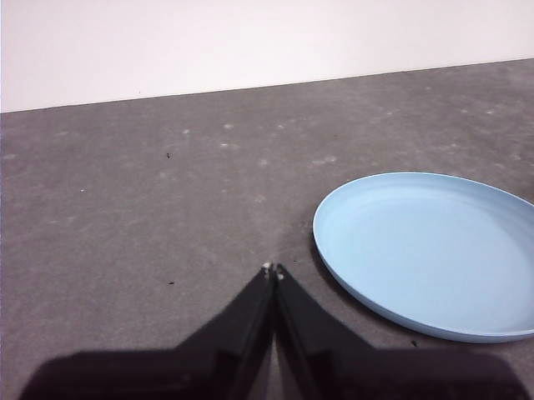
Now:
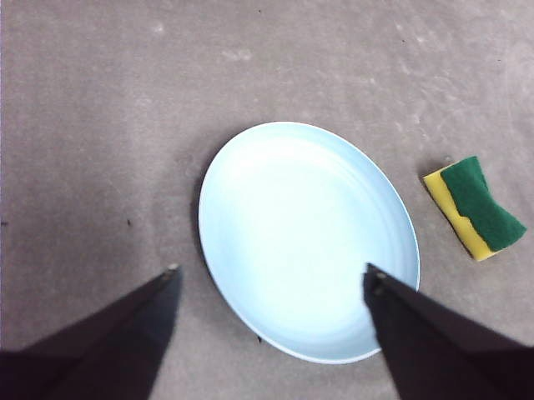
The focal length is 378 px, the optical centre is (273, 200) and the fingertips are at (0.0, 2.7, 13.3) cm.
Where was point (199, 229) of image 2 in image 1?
[323, 261]
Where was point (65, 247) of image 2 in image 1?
[216, 291]
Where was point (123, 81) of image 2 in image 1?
[243, 192]
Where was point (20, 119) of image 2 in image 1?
[177, 225]
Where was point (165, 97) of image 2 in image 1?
[275, 194]
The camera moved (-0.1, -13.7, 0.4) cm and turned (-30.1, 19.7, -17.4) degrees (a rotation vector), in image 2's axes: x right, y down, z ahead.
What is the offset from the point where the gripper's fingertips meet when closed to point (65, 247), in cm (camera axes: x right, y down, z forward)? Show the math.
Same point in image 1: (216, 291)
Lens distortion: small
With the camera's turn undone = (216, 291) rotated by (30.1, -19.7, 17.4) degrees = (68, 39)
Disparity in y = 39 − 247 = -208 px
Pixels from centre = 39 − 200 = -161 px
Depth = (focal length × move down − pixels from centre × move ahead) ÷ disparity = (378 × (-13.7) − (-161) × 0.4) ÷ (-208) = (-5178.6 − (-64.4)) ÷ (-208) = -5114.2 ÷ (-208) = 24.6 cm
Right of the camera = (x − centre x) × depth ÷ focal length = (65 − 273) × 24.6 ÷ 378 = -13.5 cm
Down from the camera = (y − centre y) × depth ÷ focal length = (247 − 200) × 24.6 ÷ 378 = 3.1 cm
From the fingertips = (right, down, depth) − fingertips = (-13.5, 3.1, 24.6) − (0.0, 2.7, 13.3) = (-13.5, 0.4, 11.3) cm
Would closing now pinch that exact spot? no
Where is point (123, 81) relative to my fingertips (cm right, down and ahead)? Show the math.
Same point in image 1: (243, 192)
Lens distortion: small
With the camera's turn undone = (243, 192) rotated by (30.1, -19.7, 17.4) degrees = (124, -78)
Disparity in y = -78 − 81 = -159 px
Pixels from centre = -78 − 200 = -278 px
Depth = (focal length × move down − pixels from centre × move ahead) ÷ disparity = (378 × (-13.7) − (-278) × 0.4) ÷ (-159) = (-5178.6 − (-111.2)) ÷ (-159) = -5067.4 ÷ (-159) = 31.9 cm
Right of the camera ≈ -12.5 cm
Down from the camera ≈ -10.0 cm
From the fingertips = (right, down, depth) − fingertips = (-12.5, -10.0, 31.9) − (0.0, 2.7, 13.3) = (-12.5, -12.7, 18.6) cm
Would closing now pinch that exact spot? no
